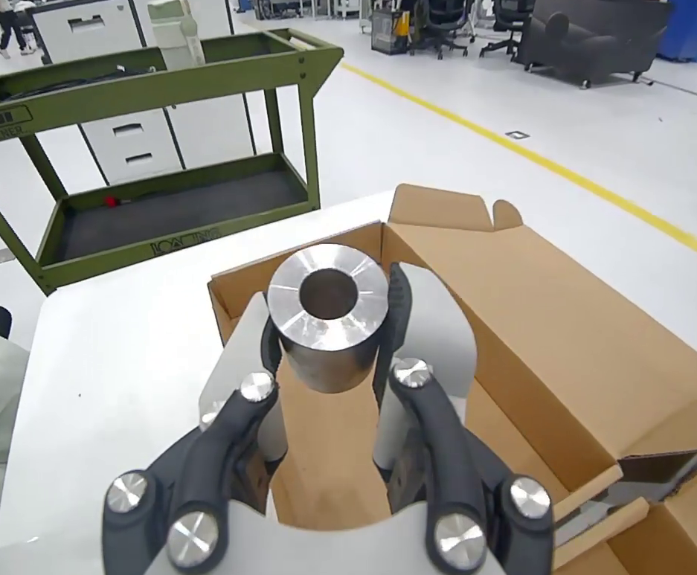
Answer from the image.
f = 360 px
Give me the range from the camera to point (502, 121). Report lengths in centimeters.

approximately 233.6 centimeters

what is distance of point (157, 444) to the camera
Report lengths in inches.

approximately 12.7 inches

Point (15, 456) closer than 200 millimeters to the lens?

no

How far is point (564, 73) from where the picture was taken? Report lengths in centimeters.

approximately 319.7 centimeters

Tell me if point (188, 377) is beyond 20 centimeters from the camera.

yes

